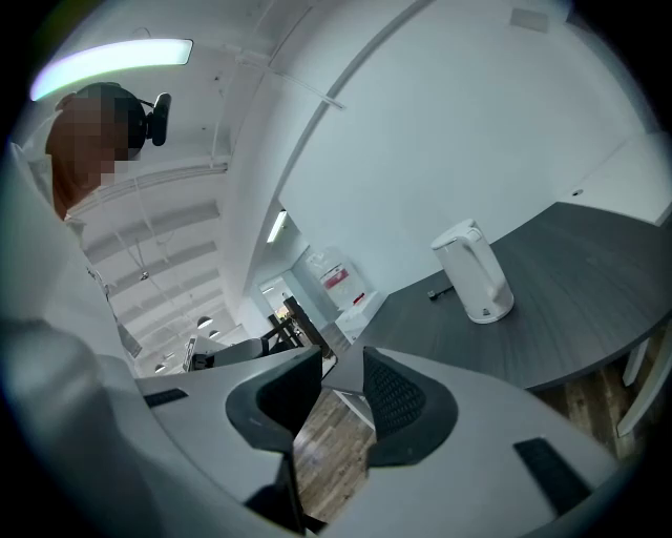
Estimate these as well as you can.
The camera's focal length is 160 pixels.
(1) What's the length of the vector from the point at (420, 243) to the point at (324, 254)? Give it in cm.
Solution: 62.6 cm
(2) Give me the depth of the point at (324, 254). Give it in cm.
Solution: 107.8 cm
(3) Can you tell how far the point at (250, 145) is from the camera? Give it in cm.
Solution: 143.3 cm
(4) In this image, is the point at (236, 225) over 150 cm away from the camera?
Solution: Yes
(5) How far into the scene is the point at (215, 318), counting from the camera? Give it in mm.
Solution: 4869 mm
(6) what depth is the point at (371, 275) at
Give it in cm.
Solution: 121.9 cm
